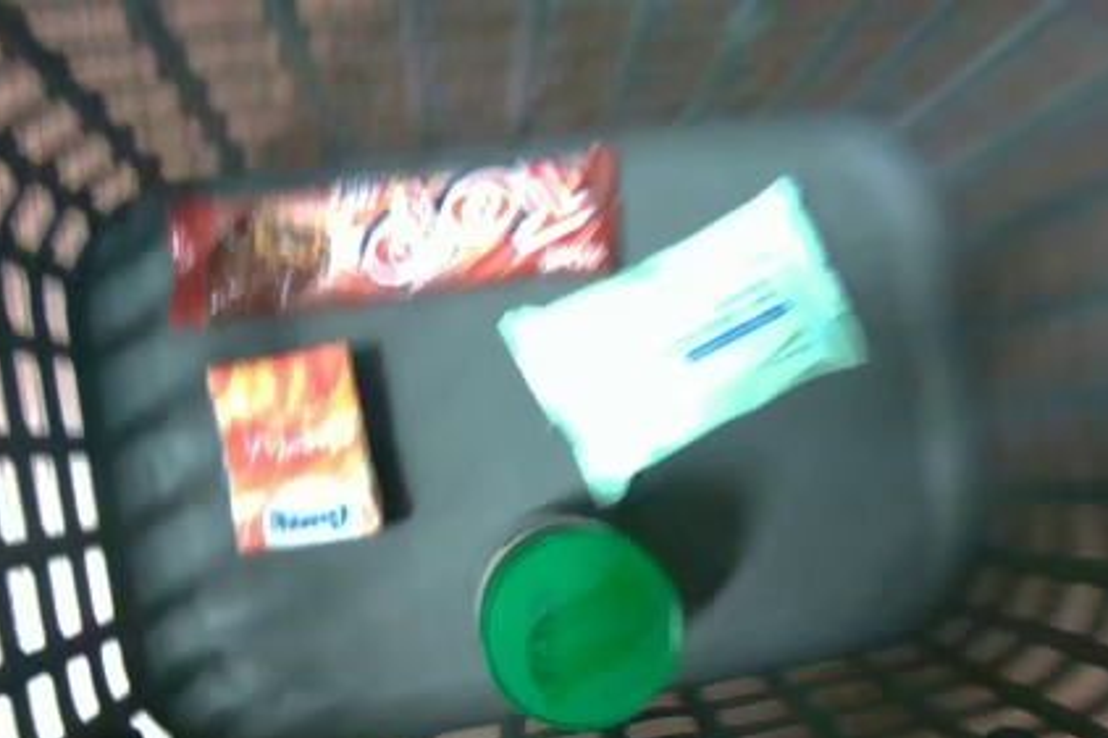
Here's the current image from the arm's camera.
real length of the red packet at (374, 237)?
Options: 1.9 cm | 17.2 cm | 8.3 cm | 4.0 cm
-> 17.2 cm
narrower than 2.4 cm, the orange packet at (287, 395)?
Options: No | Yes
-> No
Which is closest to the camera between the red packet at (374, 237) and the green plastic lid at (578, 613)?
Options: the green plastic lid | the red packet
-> the green plastic lid
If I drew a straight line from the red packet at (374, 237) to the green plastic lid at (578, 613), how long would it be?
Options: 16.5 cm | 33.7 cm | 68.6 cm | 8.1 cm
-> 16.5 cm
